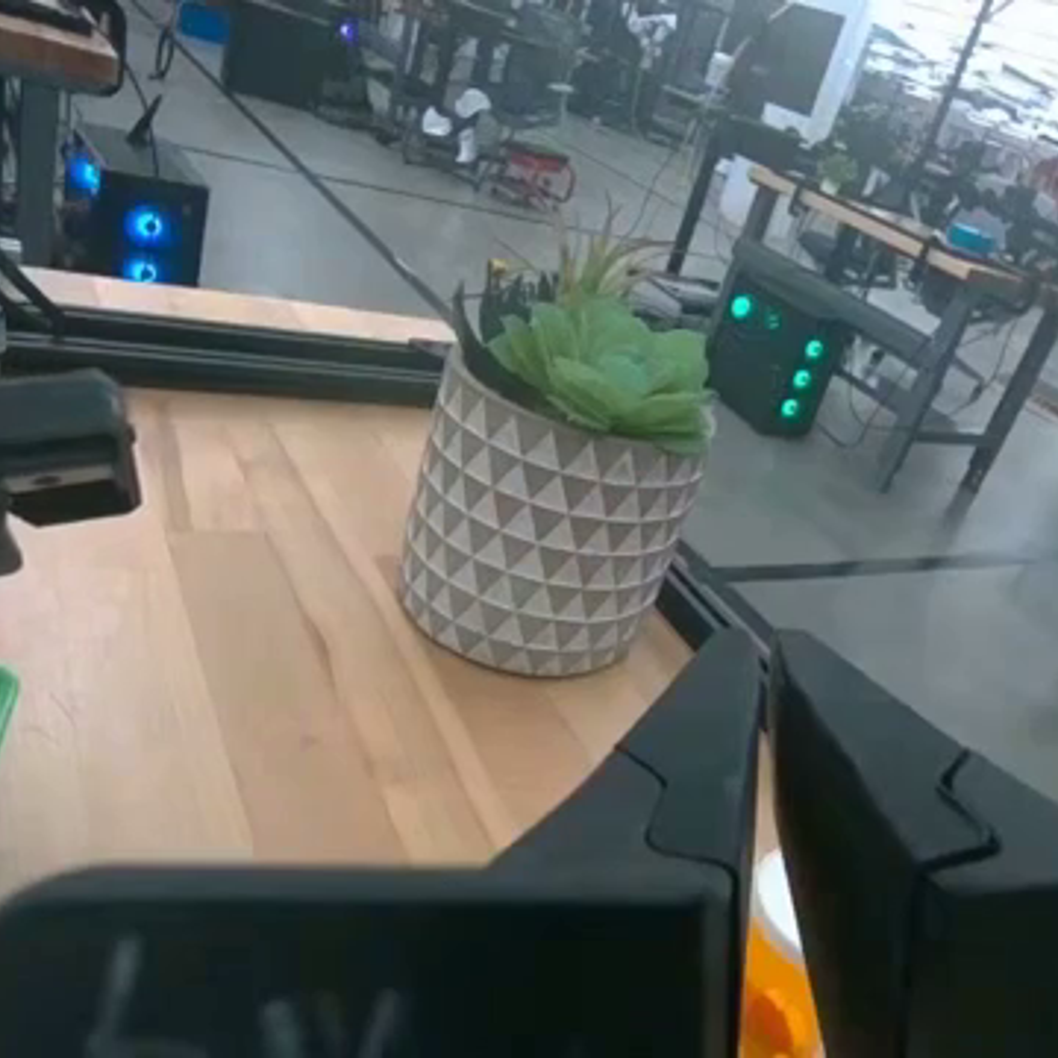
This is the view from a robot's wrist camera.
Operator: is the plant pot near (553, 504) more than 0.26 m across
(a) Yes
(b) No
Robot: b
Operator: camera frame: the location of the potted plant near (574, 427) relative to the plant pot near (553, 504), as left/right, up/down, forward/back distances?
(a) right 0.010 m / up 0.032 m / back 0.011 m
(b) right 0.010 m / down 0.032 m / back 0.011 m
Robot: a
